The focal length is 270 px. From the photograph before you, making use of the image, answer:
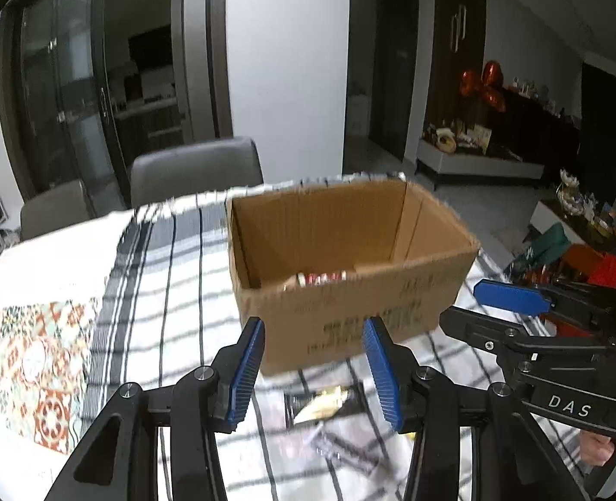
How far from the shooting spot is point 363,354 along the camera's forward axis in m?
0.299

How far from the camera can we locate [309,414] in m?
0.237

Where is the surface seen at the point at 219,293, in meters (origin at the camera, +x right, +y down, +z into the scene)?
(-0.132, 0.063, 0.378)

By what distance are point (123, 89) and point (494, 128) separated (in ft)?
14.791

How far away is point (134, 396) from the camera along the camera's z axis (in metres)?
0.063

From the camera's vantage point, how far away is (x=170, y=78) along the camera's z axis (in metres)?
2.509

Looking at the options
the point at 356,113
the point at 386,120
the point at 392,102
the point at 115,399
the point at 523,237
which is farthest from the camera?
the point at 356,113

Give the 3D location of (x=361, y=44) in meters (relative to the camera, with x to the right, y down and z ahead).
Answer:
(0.666, -2.670, 2.614)

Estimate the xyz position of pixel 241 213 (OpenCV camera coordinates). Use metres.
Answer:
(-0.076, -0.042, 0.295)

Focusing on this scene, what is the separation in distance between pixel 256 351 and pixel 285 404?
0.625 feet

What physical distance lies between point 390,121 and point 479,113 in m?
1.102

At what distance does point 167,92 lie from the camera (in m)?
2.593

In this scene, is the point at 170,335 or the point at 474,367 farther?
the point at 170,335

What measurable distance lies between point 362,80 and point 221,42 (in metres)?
2.650

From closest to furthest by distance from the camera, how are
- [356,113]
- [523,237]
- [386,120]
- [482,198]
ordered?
[523,237] → [482,198] → [386,120] → [356,113]

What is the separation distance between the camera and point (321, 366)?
0.953 feet

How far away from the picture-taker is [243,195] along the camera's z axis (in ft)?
0.934

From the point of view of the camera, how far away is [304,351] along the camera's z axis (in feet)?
0.821

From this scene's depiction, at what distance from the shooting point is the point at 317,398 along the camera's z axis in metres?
0.249

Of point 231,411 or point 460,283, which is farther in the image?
point 460,283

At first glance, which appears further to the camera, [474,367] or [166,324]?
[166,324]

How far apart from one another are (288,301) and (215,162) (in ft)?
1.855

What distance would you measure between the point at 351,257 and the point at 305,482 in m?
0.304
